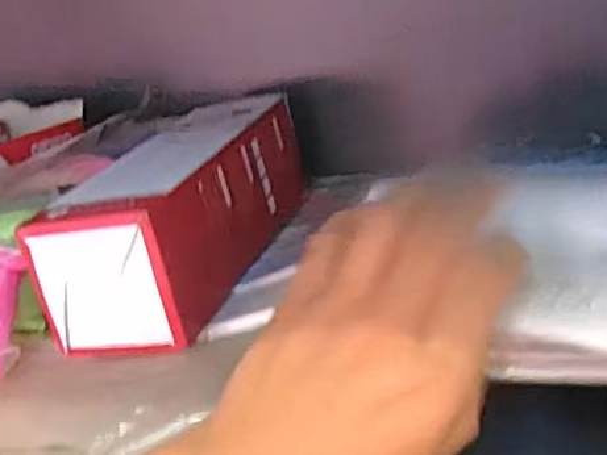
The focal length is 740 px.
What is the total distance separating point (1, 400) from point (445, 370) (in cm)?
23.8

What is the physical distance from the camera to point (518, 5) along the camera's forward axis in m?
0.532

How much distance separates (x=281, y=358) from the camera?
255 millimetres

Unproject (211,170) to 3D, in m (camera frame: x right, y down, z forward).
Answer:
(-0.048, -0.030, 0.382)

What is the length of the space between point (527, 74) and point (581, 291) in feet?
0.934

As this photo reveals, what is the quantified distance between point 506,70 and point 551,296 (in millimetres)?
293

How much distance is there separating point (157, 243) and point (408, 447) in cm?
14.6

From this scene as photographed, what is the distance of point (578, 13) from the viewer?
1.708 feet

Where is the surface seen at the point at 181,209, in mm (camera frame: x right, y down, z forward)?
(-58, -8, 347)

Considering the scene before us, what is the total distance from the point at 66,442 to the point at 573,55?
0.416 metres

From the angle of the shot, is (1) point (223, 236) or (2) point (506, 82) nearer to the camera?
(1) point (223, 236)

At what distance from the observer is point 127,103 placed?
57.6 centimetres

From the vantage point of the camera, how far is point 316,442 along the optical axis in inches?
9.20

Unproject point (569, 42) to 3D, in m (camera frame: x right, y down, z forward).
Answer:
(0.188, -0.131, 0.524)

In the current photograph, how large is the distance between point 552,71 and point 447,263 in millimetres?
328

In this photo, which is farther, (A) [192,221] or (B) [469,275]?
(A) [192,221]

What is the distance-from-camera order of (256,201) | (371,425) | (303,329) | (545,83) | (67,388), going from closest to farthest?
(371,425) → (303,329) → (67,388) → (256,201) → (545,83)

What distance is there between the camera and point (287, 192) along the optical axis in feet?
1.592

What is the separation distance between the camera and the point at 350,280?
26.0 cm

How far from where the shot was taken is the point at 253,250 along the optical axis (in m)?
0.416

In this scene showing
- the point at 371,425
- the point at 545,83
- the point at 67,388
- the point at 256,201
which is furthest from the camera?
the point at 545,83

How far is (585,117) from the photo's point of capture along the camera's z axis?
510mm
